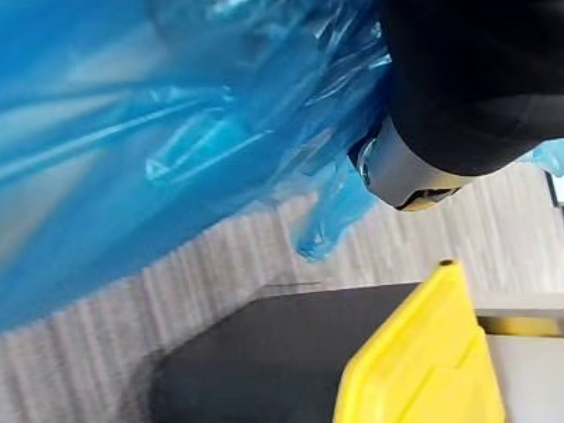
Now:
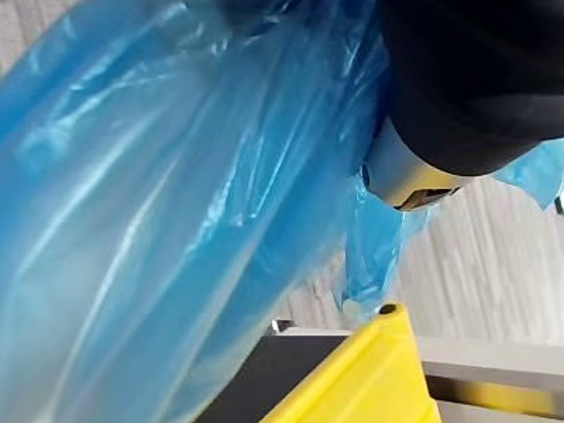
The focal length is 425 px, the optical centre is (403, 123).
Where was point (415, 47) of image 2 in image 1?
on the gripper
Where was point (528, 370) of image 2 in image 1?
[550, 313]
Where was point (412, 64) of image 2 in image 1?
on the gripper
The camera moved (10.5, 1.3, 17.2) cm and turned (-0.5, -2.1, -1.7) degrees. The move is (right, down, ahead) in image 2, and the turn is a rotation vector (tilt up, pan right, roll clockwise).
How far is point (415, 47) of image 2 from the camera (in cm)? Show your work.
Match in image 1: it moves with the camera, so can't triangulate
Depth ≈ 7.0 cm
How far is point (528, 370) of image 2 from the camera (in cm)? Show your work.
Match in image 1: (550, 313)
Lens distortion: small
Without the rotation = (550, 313) rotated by (0.5, 2.1, 1.7) degrees = (561, 316)
Parallax in y = 316 - 370 = -54 px
Pixels from centre = 316 - 123 = 193 px
Depth = (focal length * move down - pixels from centre * move ahead) / parallax = (425 * 1.3 - 193 * 17.2) / (-54) = (552.5 - 3319.6) / (-54) = -2767.1 / (-54) = 51.2 cm
